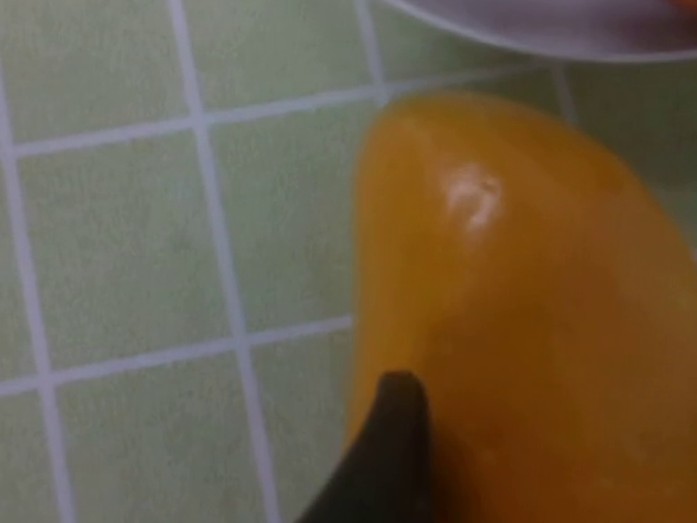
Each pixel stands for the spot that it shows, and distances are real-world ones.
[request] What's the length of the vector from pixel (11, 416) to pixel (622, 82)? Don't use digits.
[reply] One hundred fifty-seven millimetres
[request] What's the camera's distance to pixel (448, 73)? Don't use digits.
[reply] Two hundred millimetres
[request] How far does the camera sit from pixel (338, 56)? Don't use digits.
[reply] One hundred ninety-six millimetres
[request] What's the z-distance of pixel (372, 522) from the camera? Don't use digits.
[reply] Seventy-six millimetres
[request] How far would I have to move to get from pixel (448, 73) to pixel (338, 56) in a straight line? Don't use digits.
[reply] Twenty-six millimetres
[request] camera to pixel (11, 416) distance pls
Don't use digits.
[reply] One hundred eighty-one millimetres
